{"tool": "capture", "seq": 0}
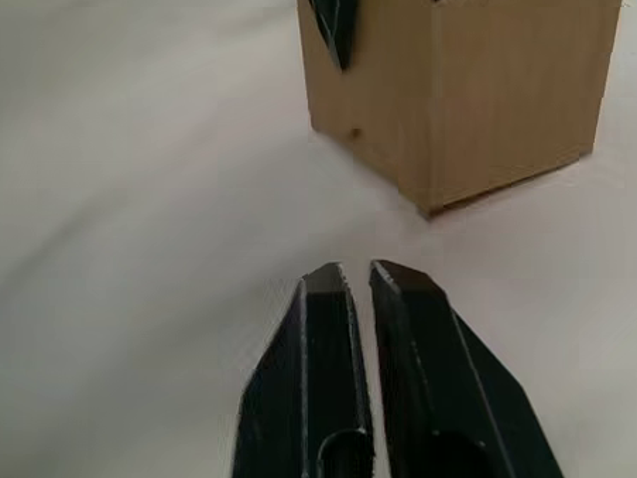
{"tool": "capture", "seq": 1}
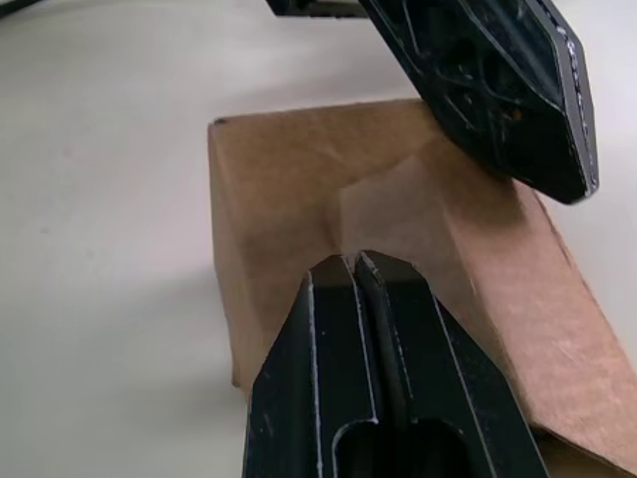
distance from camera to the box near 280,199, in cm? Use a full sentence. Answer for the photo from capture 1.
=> The box near 280,199 appears at a camera distance of 11.4 cm.
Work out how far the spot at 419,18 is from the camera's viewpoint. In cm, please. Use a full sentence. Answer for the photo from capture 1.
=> The spot at 419,18 sits 11.0 cm from the camera.
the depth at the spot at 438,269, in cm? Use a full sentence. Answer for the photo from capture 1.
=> From the lens, the spot at 438,269 is about 10.1 cm away.
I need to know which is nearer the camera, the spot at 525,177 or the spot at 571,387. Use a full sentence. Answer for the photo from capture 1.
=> Of the spot at 571,387 and the spot at 525,177, the one nearer the lens is the spot at 571,387.
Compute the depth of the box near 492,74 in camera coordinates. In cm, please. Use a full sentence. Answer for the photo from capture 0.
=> In camera coordinates, the box near 492,74 has a depth of 17.8 cm.
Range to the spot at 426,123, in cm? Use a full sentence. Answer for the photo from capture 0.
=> The z-distance from the camera to the spot at 426,123 is 18.1 cm.
